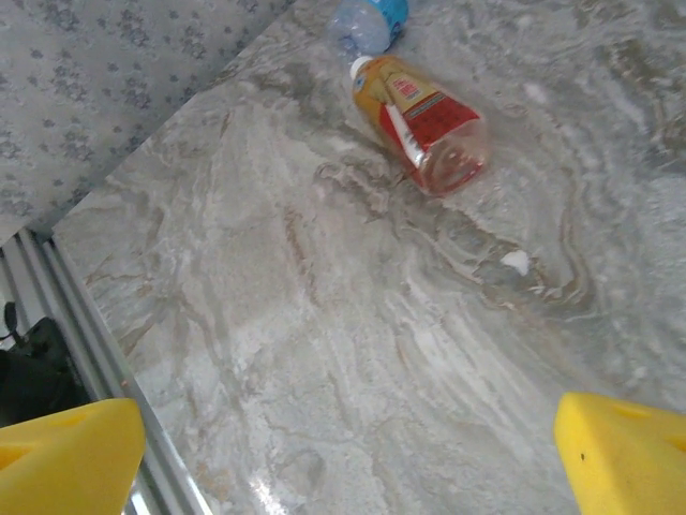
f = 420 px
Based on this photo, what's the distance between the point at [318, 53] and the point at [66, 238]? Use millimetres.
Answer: It comes to 414 millimetres.
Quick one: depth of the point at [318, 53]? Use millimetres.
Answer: The point at [318, 53] sits about 550 millimetres away.
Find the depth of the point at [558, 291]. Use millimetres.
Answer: I'd say 294 millimetres.
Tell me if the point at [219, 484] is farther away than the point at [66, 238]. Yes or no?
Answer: no
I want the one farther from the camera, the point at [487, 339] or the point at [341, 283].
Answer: That's the point at [341, 283].
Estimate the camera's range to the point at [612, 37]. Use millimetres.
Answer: Close to 388 millimetres.
